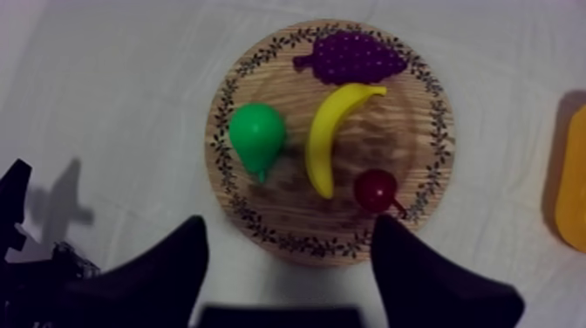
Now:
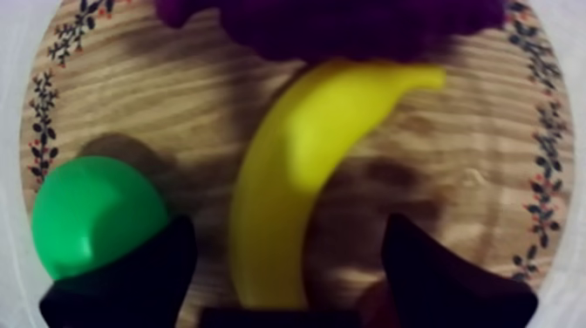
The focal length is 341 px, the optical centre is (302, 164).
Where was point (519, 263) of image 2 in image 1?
[430, 169]
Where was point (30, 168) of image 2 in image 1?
[215, 116]
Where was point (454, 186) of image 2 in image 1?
[394, 133]
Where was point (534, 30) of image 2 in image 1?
[428, 73]
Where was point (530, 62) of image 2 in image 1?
[426, 85]
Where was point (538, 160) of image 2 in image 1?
[432, 123]
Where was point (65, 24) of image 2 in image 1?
[246, 62]
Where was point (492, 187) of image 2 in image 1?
[411, 134]
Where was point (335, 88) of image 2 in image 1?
[345, 88]
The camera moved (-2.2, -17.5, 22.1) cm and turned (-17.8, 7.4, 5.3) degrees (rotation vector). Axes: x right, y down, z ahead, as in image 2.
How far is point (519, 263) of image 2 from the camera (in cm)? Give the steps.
Same point in image 1: (430, 169)
Lens distortion: too large to triangulate
Depth by eye: about 15.0 cm
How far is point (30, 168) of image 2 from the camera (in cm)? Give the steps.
Same point in image 1: (215, 116)
Lens distortion: too large to triangulate
Depth by eye: about 14.5 cm
